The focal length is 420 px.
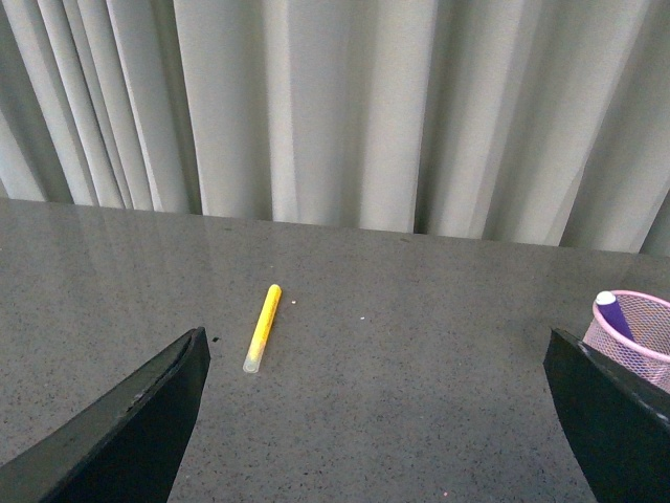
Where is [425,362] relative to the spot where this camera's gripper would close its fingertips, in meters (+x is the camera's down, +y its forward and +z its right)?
(0.088, 0.336, 0.086)

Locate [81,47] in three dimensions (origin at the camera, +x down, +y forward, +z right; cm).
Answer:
(-27.9, 55.0, -33.8)

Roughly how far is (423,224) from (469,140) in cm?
16.6

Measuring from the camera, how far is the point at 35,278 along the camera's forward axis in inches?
21.05

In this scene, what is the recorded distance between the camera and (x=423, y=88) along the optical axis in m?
0.558

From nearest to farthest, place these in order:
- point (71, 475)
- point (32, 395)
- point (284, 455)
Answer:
1. point (71, 475)
2. point (284, 455)
3. point (32, 395)

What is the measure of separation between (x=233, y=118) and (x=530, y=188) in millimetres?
466

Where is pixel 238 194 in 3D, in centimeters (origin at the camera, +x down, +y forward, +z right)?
(-10.4, 68.7, -15.9)

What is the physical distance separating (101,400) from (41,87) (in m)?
0.699

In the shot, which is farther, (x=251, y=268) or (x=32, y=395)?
(x=251, y=268)

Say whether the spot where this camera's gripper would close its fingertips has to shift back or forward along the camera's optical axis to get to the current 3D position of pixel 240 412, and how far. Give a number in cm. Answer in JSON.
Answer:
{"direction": "forward", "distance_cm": 27.1}

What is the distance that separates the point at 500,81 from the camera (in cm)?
54.7

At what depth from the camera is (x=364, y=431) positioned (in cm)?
36.3

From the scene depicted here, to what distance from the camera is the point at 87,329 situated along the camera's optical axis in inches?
17.99

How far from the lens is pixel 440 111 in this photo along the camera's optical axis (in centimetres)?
61.4

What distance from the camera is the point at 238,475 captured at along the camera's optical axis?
1.059 ft

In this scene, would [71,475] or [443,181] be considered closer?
[71,475]

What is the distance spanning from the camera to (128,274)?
1.807ft

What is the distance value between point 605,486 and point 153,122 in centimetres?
66.7

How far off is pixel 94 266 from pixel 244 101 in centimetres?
31.3

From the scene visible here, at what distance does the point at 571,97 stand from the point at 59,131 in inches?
29.38

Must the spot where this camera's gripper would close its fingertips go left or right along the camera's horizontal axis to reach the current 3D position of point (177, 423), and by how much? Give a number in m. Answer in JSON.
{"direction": "left", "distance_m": 0.041}

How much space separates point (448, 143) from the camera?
62.5 cm

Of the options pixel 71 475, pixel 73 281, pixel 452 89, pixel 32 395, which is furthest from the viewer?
pixel 452 89

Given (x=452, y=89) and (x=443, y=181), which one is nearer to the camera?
(x=452, y=89)

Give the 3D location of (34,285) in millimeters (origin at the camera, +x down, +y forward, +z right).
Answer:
(35, 522, -379)

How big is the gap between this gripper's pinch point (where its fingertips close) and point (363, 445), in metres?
0.284
